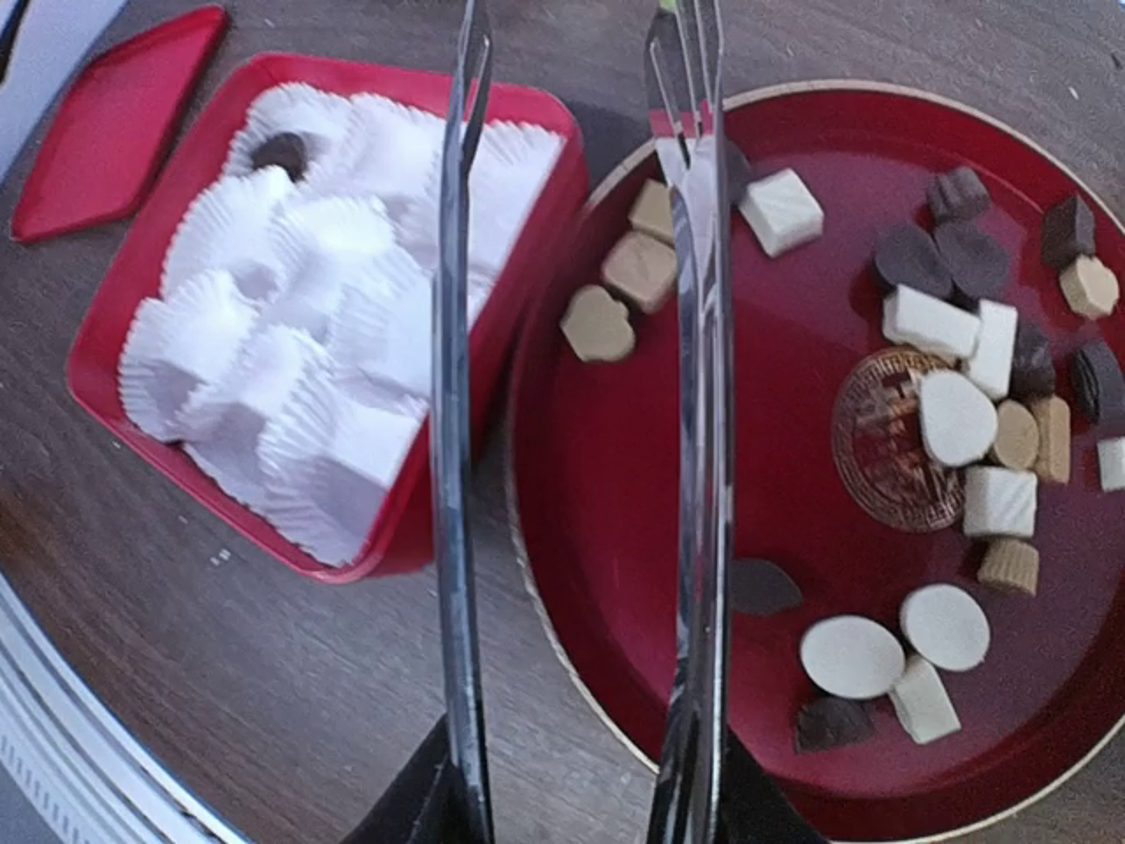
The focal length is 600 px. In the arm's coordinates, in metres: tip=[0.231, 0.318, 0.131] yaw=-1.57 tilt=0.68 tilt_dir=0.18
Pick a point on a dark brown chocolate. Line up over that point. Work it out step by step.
Dark brown chocolate: pixel (830, 721)
Going straight down, the gripper lands at: (628, 649)
Gap right in the picture ≈ 0.067 m
Gap up in the picture ≈ -0.026 m
Picture right, in the arm's axes = (cos(yaw), sin(yaw)) = (cos(-1.57), sin(-1.57)) = (0.001, -1.000)
Picture up, in the arm's axes = (-sin(yaw), cos(yaw)) = (1.000, 0.001)
Move = gap right × picture right + gap up × picture up = 0.067 × (0.001, -1.000) + (-0.026) × (1.000, 0.001) = (-0.026, -0.067) m
New position = tip + move = (0.231, 0.318) + (-0.026, -0.067) = (0.205, 0.251) m
Distance to move = √((-0.026)² + (-0.067)²) = 0.072 m
Lined up to begin with (within 0.02 m)? 0.072 ≥ 0.02, so no
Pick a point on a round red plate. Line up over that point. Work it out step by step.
Round red plate: pixel (595, 458)
Going straight down, the gripper lands at: (628, 649)
Gap right in the picture ≈ -0.010 m
Gap up in the picture ≈ 0.070 m
Picture right, in the arm's axes = (cos(yaw), sin(yaw)) = (cos(-1.57), sin(-1.57)) = (0.001, -1.000)
Picture up, in the arm's axes = (-sin(yaw), cos(yaw)) = (1.000, 0.001)
Move = gap right × picture right + gap up × picture up = -0.010 × (0.001, -1.000) + 0.070 × (1.000, 0.001) = (0.070, 0.010) m
New position = tip + move = (0.231, 0.318) + (0.070, 0.010) = (0.301, 0.328) m
Distance to move = √(0.070² + 0.010²) = 0.071 m
Lined up to begin with (within 0.02 m)? 0.071 ≥ 0.02, so no
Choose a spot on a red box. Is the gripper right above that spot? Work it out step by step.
Red box: pixel (399, 544)
Going straight down, the gripper lands at: (628, 649)
Gap right in the picture ≈ -0.069 m
Gap up in the picture ≈ 0.037 m
Picture right, in the arm's axes = (cos(yaw), sin(yaw)) = (cos(-1.57), sin(-1.57)) = (0.001, -1.000)
Picture up, in the arm's axes = (-sin(yaw), cos(yaw)) = (1.000, 0.001)
Move = gap right × picture right + gap up × picture up = -0.069 × (0.001, -1.000) + 0.037 × (1.000, 0.001) = (0.037, 0.069) m
New position = tip + move = (0.231, 0.318) + (0.037, 0.069) = (0.268, 0.387) m
Distance to move = √(0.037² + 0.069²) = 0.078 m
Lined up (within 0.02 m)? 0.078 ≥ 0.02, so no
